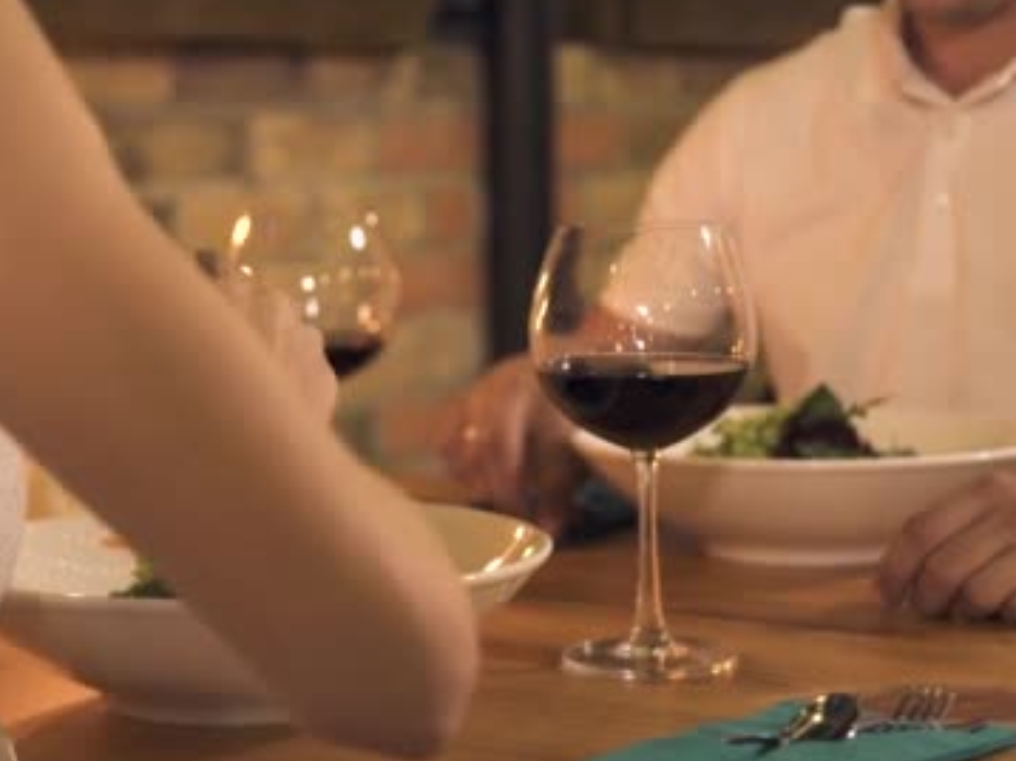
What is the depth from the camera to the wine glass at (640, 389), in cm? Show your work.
Edge pixels: (640, 223), (640, 680)
Real size parallel to the image plane ≈ 26.4 cm
Size in the image = 680 - 223 = 457 px
Focal length ≈ 2470 px
Depth = focal length × real size / size in the image = 2470 × 26.4 / 457 = 142.7 cm
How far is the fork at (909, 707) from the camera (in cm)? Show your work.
Edge pixels: (857, 710), (956, 699)
Real size parallel to the image plane ≈ 5.1 cm
Size in the image = √((956 - 857)² + (710 - 699)²) = 100 px
Depth = focal length × real size / size in the image = 2470 × 5.1 / 100 = 126.0 cm
